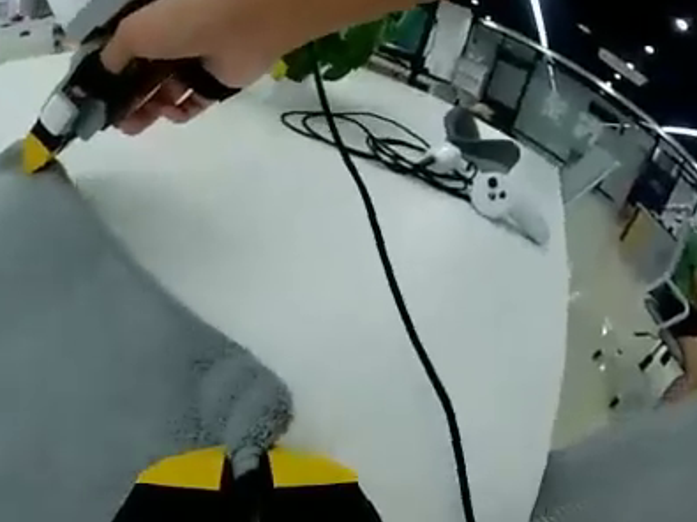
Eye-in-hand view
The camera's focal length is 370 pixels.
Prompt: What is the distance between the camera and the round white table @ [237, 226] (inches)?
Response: Close to 10.7 in.

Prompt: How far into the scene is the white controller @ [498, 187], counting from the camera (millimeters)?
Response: I'd say 478 mm.

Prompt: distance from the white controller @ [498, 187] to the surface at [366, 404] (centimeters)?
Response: Roughly 39.1 cm.

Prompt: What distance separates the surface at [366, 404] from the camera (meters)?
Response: I'd say 0.190 m.

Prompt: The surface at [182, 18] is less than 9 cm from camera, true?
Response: no

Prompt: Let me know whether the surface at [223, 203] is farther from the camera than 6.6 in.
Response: yes

